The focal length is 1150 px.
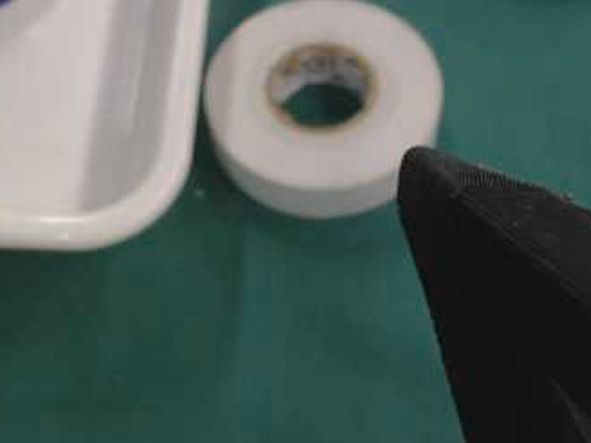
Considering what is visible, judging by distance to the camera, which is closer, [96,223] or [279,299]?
[96,223]

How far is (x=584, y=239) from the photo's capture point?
12.4 cm

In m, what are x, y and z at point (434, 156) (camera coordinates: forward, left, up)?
(0.159, -0.019, 0.009)

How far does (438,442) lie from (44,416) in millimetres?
114

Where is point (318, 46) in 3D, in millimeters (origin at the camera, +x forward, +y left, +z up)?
(381, -8, 58)

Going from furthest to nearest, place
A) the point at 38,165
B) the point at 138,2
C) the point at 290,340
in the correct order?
the point at 138,2 > the point at 38,165 > the point at 290,340

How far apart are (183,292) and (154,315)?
0.012 metres

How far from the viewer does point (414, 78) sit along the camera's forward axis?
1.222 feet

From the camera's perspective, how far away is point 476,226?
0.446ft

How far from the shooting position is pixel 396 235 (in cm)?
36.7

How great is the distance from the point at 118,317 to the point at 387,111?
0.106m

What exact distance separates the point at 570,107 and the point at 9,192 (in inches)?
7.37

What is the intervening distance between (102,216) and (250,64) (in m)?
0.084

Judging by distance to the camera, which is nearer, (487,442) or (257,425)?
(487,442)

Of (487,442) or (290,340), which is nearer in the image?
(487,442)

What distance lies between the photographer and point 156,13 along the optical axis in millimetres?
409

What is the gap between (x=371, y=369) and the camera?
0.346 m

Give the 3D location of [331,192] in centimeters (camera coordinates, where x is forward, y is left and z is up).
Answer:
(35.5, -1.1, 0.9)

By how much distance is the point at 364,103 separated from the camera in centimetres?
37.4

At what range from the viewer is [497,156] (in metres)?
0.380

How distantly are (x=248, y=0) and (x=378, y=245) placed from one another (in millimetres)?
108

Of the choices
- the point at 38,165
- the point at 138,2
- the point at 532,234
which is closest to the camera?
the point at 532,234

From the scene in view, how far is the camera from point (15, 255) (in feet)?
1.200
